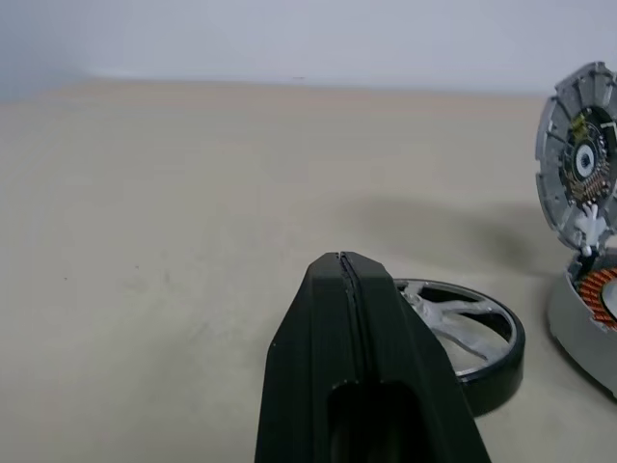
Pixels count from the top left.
Work out how far point (200, 230) is from the camera's viewpoint.
9.5 in

How far into the scene is point (294, 250), counting from the camera?
8.9 in

Which is the more faraway one, point (211, 350) or point (165, 267)?
point (165, 267)

I'd like the distance from the camera to point (190, 424).
5.1 in

What depth would a depth sensor at the camera report for point (235, 325)?
6.8 in

For this image, determine the depth of point (264, 299).
7.4 in

